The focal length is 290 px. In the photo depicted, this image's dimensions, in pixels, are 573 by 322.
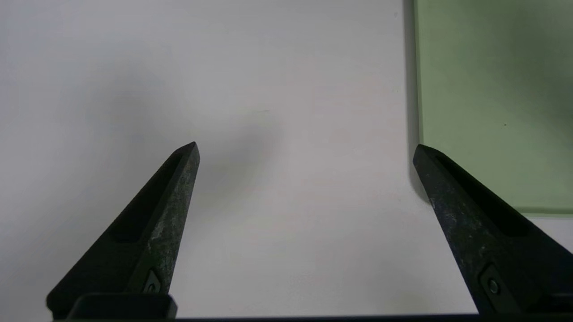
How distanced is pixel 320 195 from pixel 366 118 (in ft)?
0.286

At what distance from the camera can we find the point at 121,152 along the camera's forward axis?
0.272m

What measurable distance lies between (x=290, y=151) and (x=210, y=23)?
6.16 inches

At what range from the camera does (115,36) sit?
0.291m

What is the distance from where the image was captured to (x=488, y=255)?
0.079 m

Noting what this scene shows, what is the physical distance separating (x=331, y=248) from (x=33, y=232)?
271 mm

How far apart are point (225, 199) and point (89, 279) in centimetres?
20.3

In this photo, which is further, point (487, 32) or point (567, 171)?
point (487, 32)

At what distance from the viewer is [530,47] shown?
0.958 ft

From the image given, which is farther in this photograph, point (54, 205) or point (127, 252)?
point (54, 205)

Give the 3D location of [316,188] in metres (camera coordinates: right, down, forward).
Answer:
(0.028, 0.024, 0.269)

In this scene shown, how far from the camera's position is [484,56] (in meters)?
0.290

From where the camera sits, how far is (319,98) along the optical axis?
0.283 m

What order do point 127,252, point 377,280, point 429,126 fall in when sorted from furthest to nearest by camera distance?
point 429,126, point 377,280, point 127,252

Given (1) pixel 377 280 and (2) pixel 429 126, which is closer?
(1) pixel 377 280

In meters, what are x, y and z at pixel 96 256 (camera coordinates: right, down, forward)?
(-0.046, 0.023, 0.069)

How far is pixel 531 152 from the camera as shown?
275 mm

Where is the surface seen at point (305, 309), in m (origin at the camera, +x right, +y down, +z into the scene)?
(0.017, 0.129, 0.252)

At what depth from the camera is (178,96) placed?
11.08 inches

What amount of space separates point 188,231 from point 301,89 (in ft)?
0.562

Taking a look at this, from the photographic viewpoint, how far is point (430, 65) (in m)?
0.287

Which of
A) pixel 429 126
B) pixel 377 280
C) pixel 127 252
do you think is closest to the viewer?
pixel 127 252

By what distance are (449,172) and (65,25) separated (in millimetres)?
370
